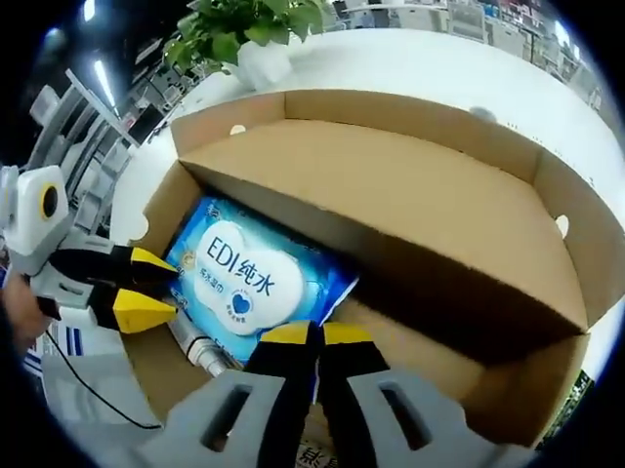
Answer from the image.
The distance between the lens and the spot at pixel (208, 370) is 12 centimeters.
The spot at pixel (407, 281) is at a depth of 8 centimeters.
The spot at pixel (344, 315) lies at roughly 13 centimeters from the camera.
